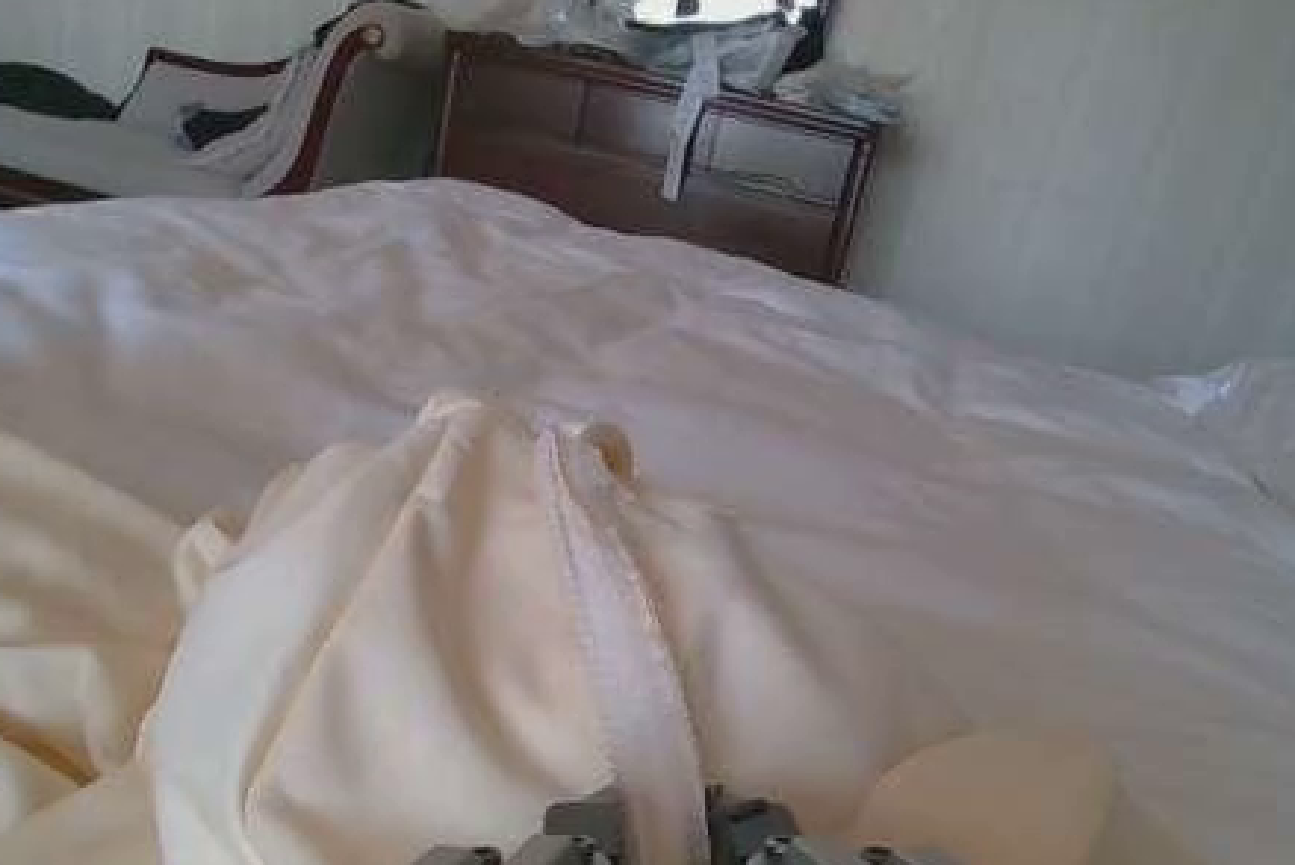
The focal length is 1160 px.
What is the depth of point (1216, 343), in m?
3.262
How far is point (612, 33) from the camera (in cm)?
304.0
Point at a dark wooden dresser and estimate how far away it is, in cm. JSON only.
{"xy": [553, 125], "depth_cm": 307.3}
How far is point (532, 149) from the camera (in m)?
3.106
